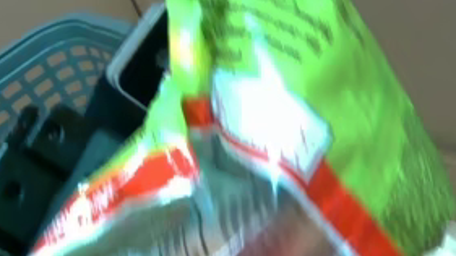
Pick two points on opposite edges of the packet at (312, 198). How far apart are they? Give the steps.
Physical size ~ 6.8 cm
Edges: (140, 132), (435, 246)
Size in pixels = sqrt((435 - 140)**2 + (246 - 132)**2) = 316 px
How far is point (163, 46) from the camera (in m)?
0.204
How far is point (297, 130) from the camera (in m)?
0.096
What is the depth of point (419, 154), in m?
0.114
